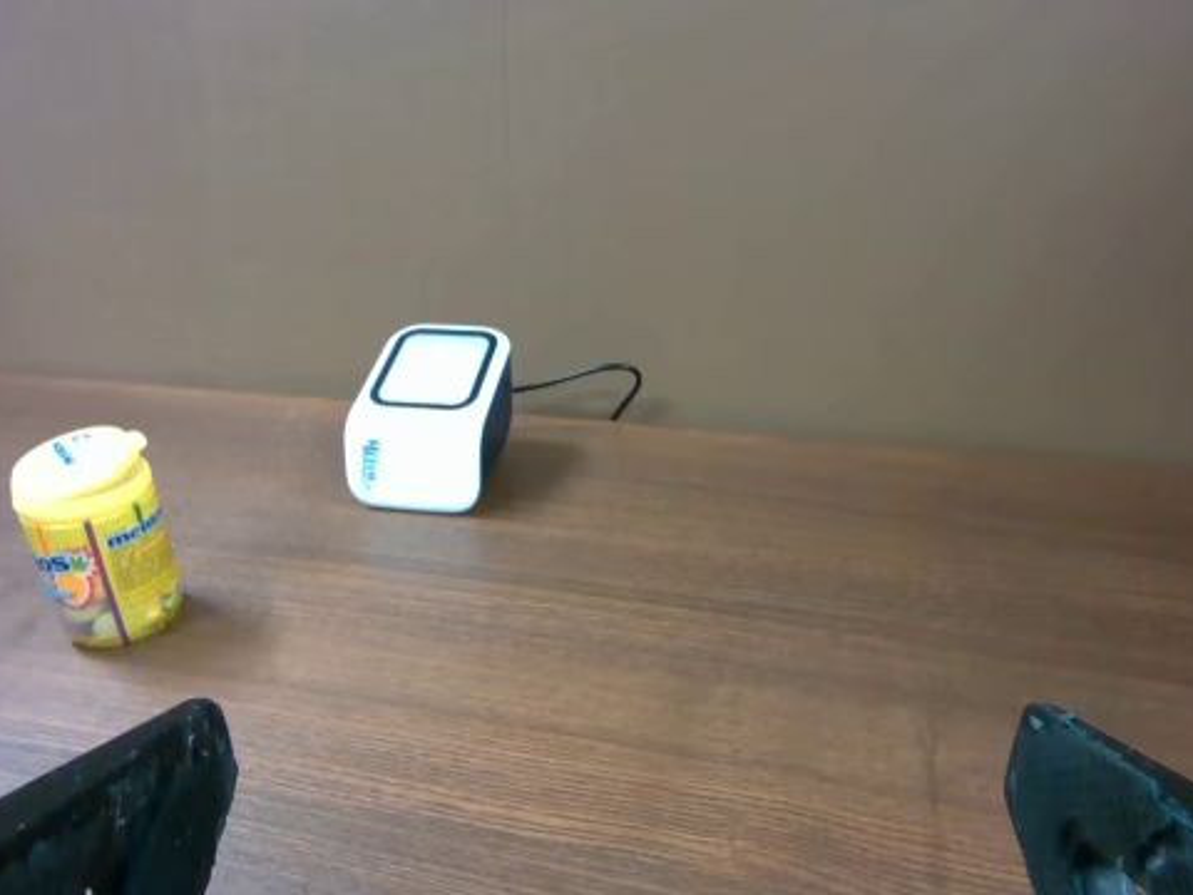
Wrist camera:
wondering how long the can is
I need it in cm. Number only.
10.5
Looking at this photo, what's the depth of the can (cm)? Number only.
36.3
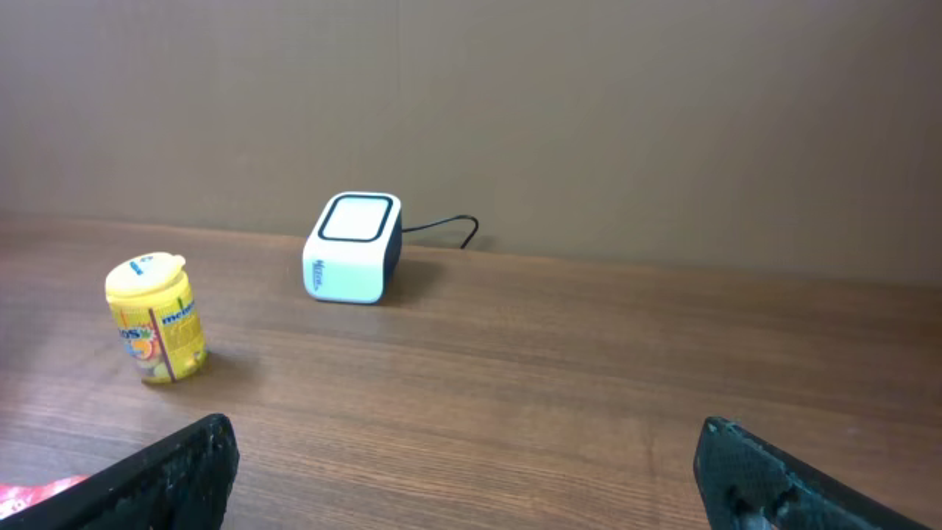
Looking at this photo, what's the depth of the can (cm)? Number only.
36.2
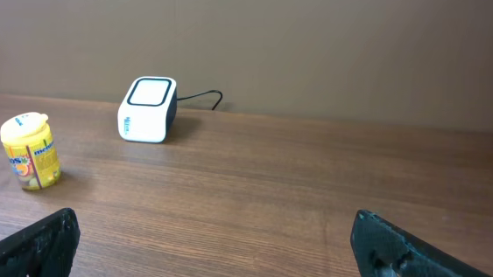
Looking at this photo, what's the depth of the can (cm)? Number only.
36.2
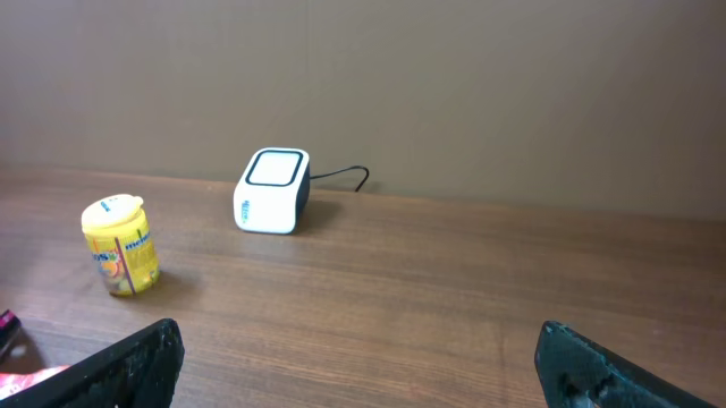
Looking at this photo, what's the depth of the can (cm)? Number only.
36.2
